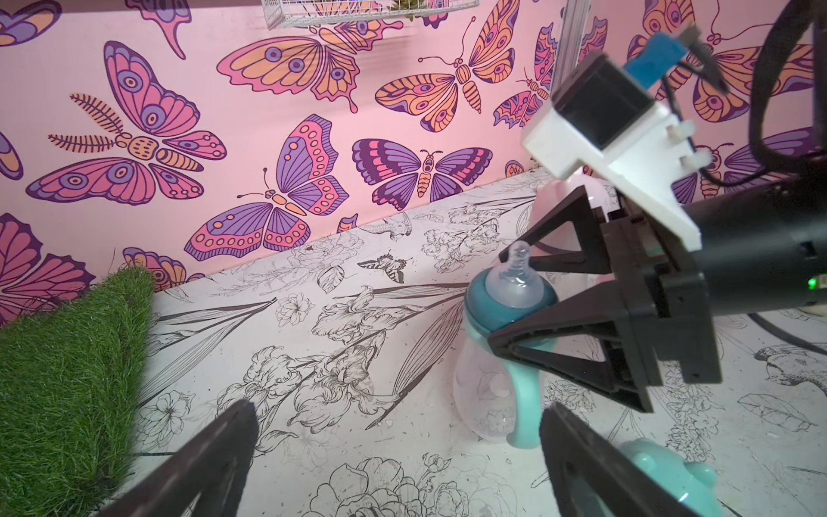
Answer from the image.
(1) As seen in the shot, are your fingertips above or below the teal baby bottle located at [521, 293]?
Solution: Below.
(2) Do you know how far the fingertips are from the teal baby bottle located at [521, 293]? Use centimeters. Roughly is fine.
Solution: 14 centimeters.
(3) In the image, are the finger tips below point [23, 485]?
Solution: No.
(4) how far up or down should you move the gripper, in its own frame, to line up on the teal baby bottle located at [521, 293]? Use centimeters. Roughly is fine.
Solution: Down 3 centimeters.
